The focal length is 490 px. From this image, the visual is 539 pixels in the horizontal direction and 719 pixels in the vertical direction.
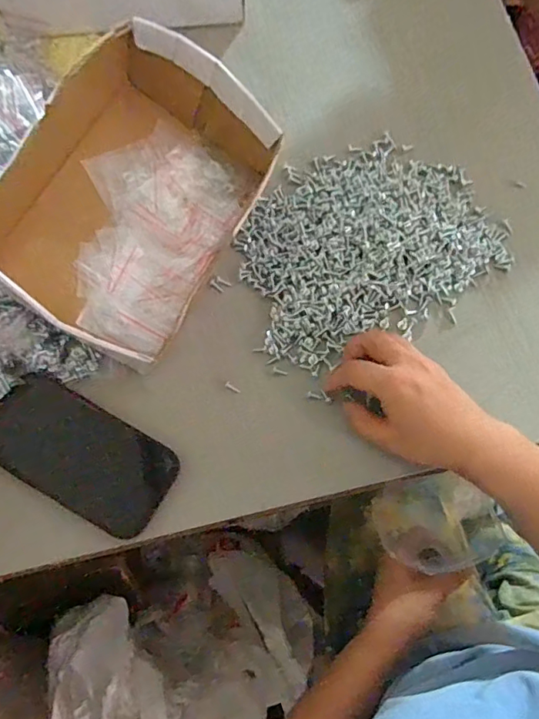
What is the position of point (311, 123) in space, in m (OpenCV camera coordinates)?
(0.044, -0.241, 0.538)

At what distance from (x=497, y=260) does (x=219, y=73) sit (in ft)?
0.967

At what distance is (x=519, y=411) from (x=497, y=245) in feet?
0.521

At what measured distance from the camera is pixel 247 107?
17.91 inches

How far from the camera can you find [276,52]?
1.895ft

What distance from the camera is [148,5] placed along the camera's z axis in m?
0.542

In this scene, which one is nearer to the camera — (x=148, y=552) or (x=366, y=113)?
(x=366, y=113)

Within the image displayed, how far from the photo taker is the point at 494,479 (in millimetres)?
350

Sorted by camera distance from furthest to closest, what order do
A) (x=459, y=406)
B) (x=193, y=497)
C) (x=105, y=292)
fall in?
1. (x=105, y=292)
2. (x=193, y=497)
3. (x=459, y=406)

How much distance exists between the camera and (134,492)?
15.87 inches

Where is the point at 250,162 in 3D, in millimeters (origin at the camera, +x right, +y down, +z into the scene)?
(-18, -190, 508)

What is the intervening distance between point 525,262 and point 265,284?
243 mm

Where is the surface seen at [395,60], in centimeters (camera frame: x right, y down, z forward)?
(13.8, -32.2, 57.1)

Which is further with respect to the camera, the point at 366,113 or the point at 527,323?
the point at 366,113

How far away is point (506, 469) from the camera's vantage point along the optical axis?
34.7 centimetres

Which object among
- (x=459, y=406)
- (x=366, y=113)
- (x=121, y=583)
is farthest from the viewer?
(x=121, y=583)

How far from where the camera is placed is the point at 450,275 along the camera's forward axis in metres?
0.458

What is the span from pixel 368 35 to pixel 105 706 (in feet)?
2.864

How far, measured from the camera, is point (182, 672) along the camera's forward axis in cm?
68.9

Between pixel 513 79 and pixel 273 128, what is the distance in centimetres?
28.7

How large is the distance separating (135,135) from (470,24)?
379 millimetres

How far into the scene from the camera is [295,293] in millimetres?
451
